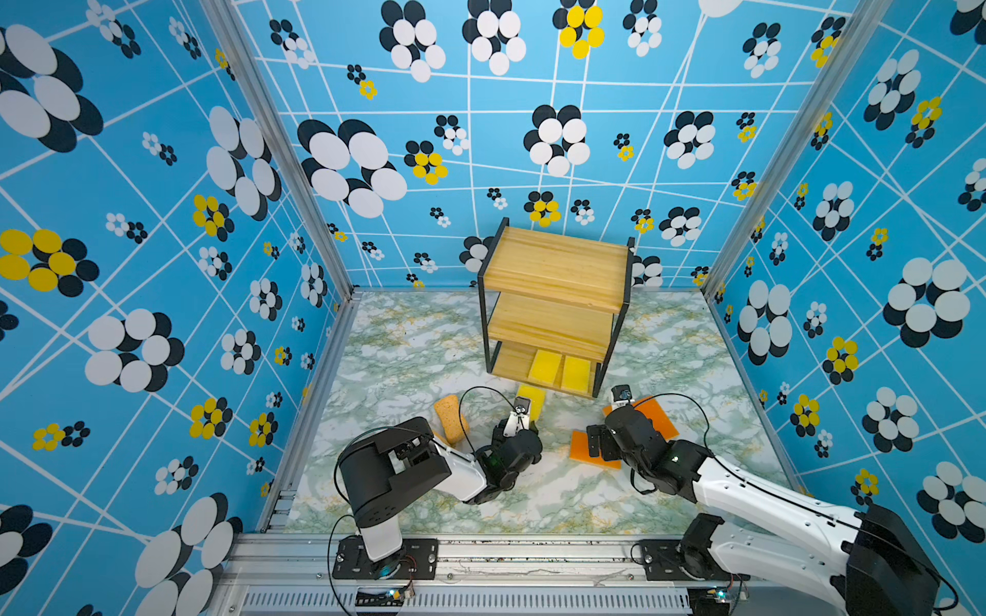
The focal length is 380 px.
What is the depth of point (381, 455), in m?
0.498
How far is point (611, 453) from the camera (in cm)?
75.7
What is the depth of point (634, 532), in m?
0.787
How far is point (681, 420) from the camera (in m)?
0.945
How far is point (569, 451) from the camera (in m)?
0.892
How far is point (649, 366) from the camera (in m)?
1.046
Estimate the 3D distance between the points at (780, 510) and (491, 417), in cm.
60.9
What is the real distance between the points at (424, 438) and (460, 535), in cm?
37.9
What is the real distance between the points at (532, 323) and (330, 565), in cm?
64.9
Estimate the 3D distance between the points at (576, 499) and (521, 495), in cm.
12.0
